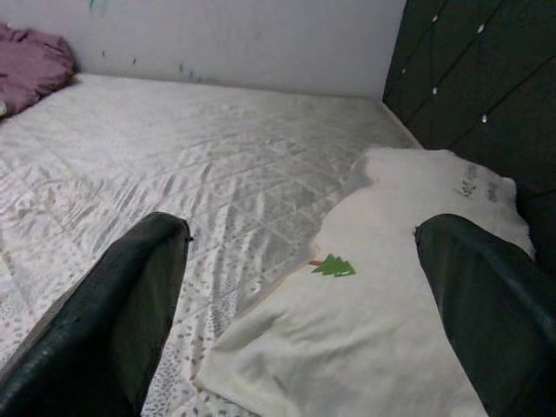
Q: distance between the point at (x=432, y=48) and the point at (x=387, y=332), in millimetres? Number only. 978
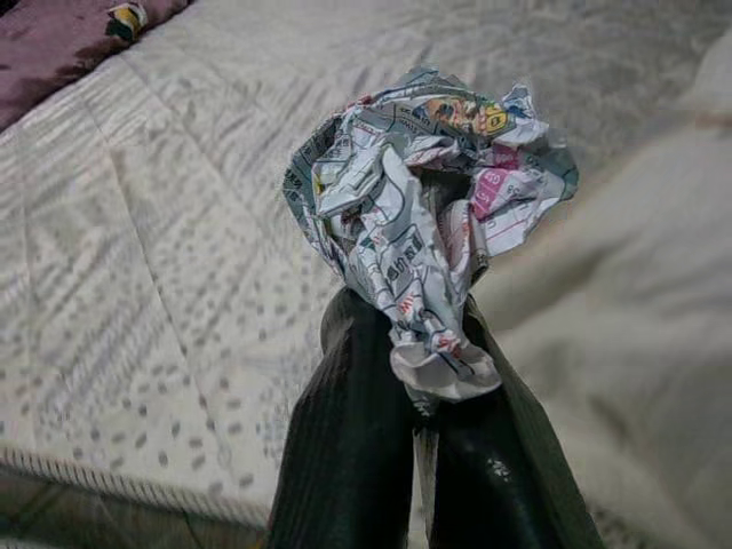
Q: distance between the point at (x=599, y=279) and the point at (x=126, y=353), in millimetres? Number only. 296
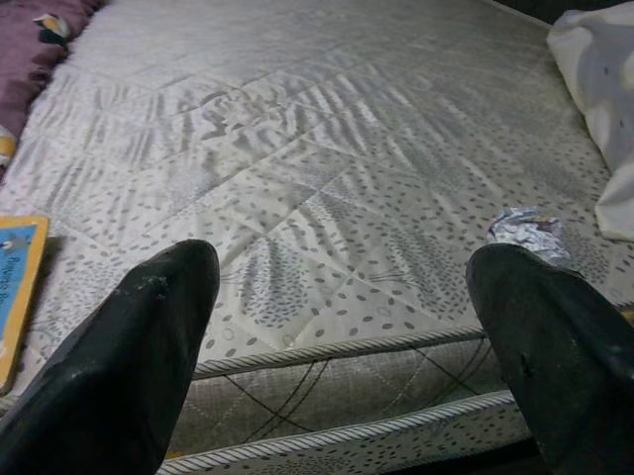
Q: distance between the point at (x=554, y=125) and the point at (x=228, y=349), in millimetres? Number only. 613
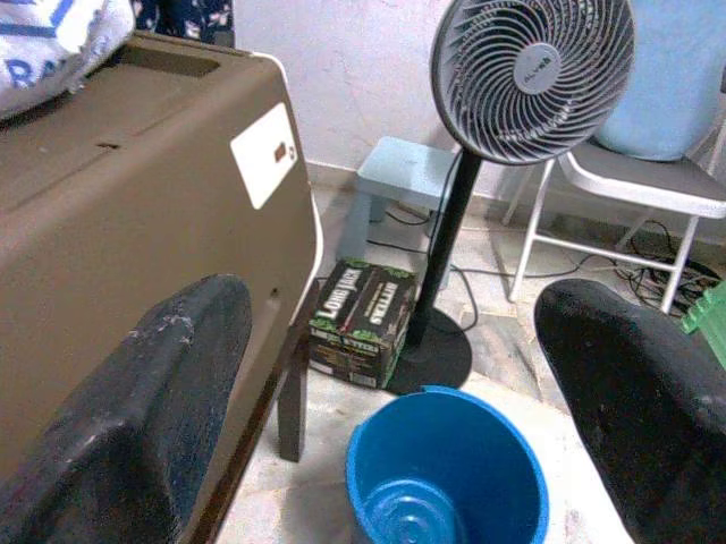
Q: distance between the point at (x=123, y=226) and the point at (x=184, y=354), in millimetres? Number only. 163
